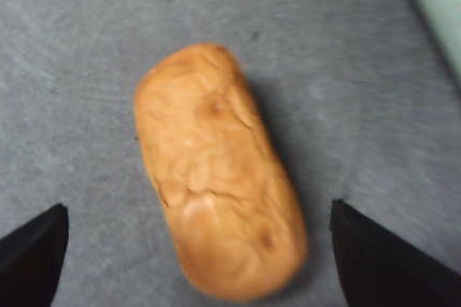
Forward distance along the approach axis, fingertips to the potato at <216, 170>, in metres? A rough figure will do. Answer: Approx. 0.03 metres.
